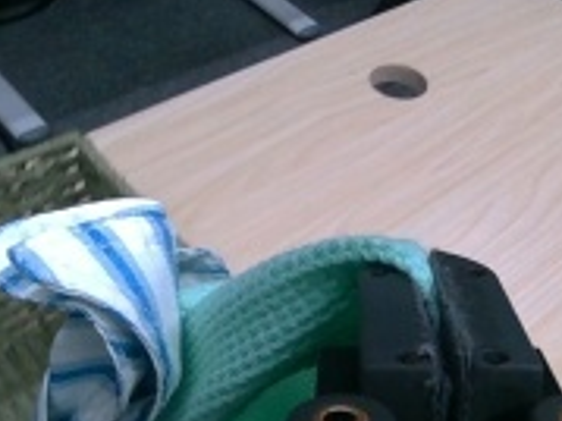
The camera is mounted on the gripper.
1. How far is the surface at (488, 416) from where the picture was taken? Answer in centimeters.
7.4 centimeters
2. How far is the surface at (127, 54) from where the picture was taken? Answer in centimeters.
172.9 centimeters
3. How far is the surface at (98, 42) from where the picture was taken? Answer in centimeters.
175.8 centimeters
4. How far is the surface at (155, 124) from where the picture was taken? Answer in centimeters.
52.0 centimeters
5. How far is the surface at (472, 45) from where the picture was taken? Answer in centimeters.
61.6 centimeters
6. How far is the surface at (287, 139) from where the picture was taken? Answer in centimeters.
51.3 centimeters
